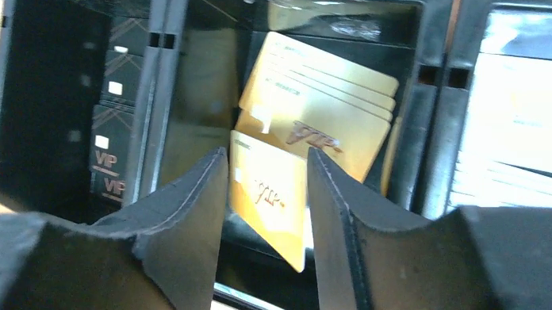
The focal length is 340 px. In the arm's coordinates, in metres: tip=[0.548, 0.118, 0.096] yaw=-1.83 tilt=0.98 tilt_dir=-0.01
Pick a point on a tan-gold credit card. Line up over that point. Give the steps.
Tan-gold credit card: at (298, 117)
Spot straight below the gripper: (293, 152)
Gap right in the image ≈ 0.003 m
Gap up in the image ≈ 0.021 m
Image right, in the arm's axes = (cos(yaw), sin(yaw)) = (cos(-1.83), sin(-1.83)) = (-0.256, -0.967)
Image up, in the arm's axes = (-sin(yaw), cos(yaw)) = (0.967, -0.256)
Move = gap right × image right + gap up × image up = 0.003 × (-0.256, -0.967) + 0.021 × (0.967, -0.256) = (0.020, -0.008) m
Goal = tip + move = (0.548, 0.118) + (0.020, -0.008) = (0.568, 0.110) m
Length of the move = √(0.020² + (-0.008)²) = 0.022 m
Already lined up (within 0.02 m)? 0.022 ≥ 0.02, so no
